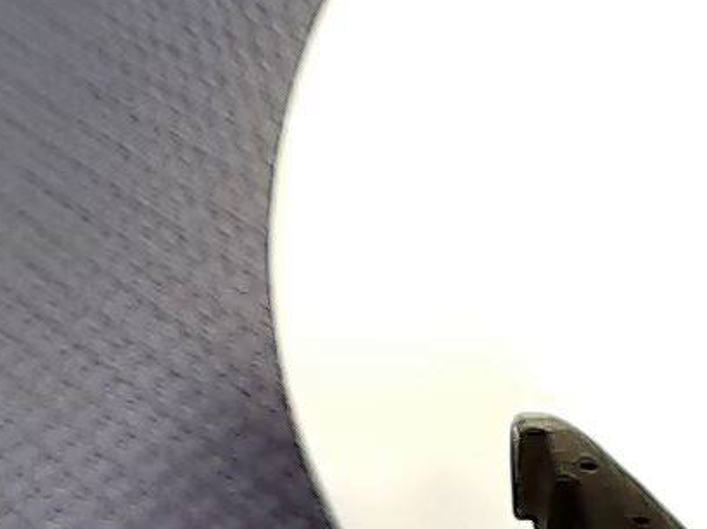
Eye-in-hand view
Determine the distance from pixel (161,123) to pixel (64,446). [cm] roughly 9.7 centimetres
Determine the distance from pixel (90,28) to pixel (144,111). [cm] roughly 3.8 centimetres
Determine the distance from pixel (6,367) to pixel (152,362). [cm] roughly 5.3 centimetres
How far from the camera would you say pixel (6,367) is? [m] roughly 0.267 metres
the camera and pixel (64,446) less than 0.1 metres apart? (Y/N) N
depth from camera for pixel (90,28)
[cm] roughly 27.7 centimetres
